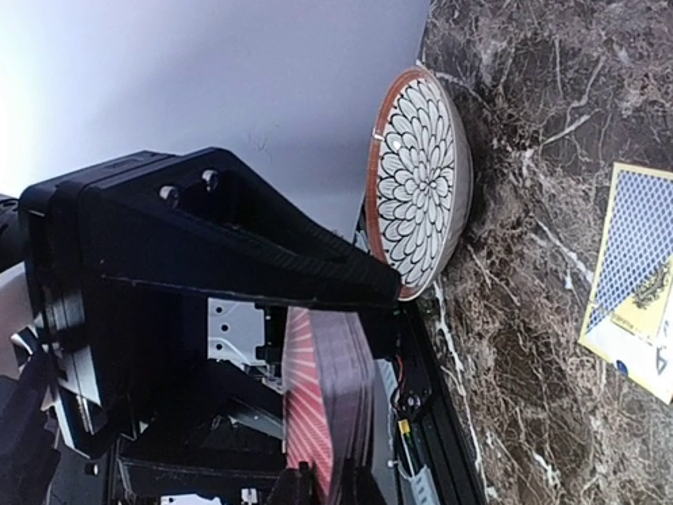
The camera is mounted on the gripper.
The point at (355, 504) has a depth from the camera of 8 centimeters.
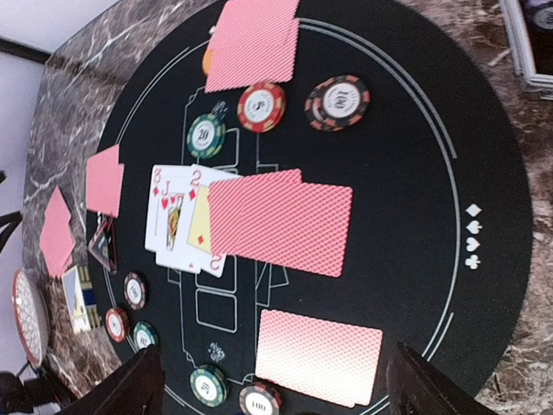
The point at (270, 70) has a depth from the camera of 24 centimeters.
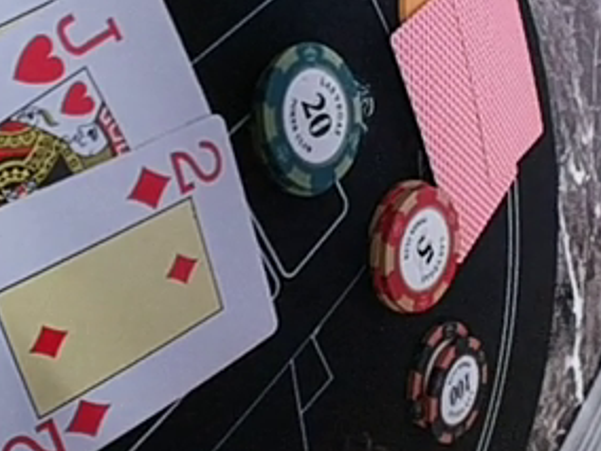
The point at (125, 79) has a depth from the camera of 16 centimeters.
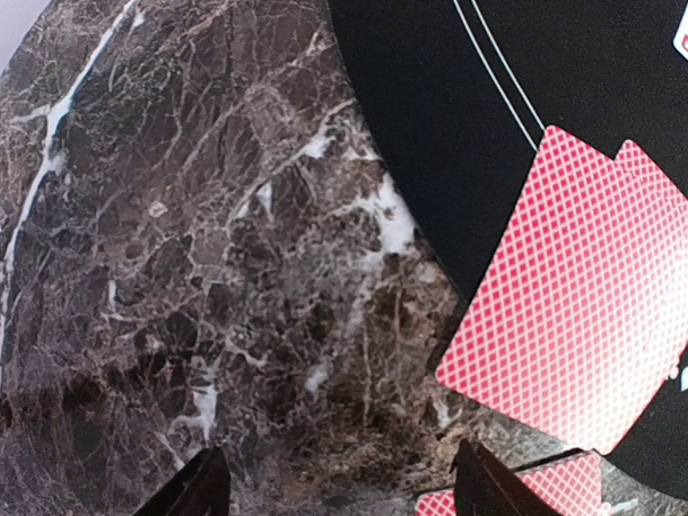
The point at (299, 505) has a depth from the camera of 11 centimeters.
